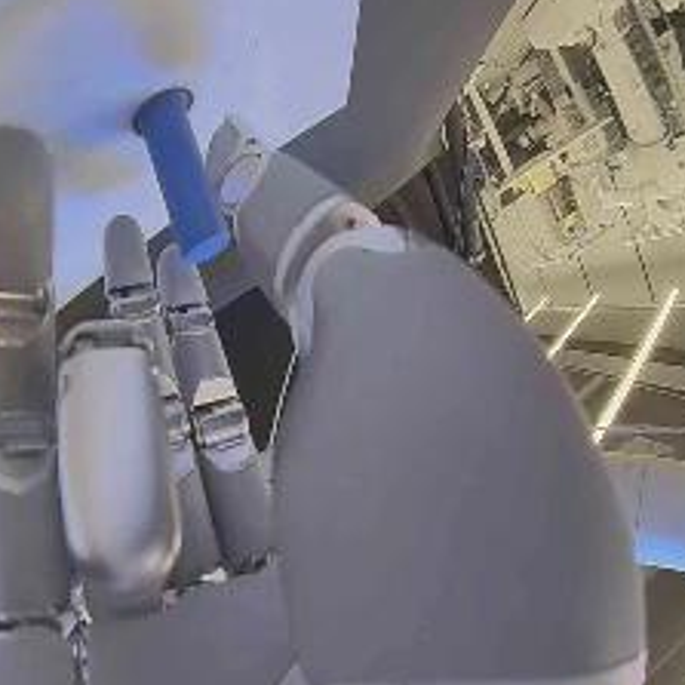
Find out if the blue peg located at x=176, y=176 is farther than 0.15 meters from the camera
No
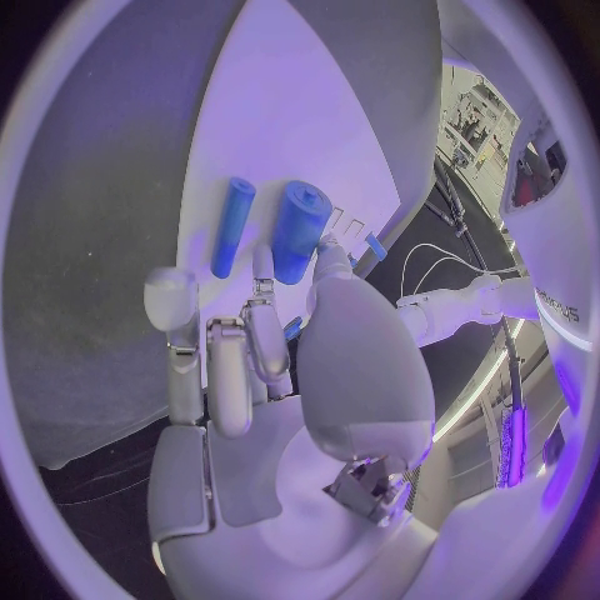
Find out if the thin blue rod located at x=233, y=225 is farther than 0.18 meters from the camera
No
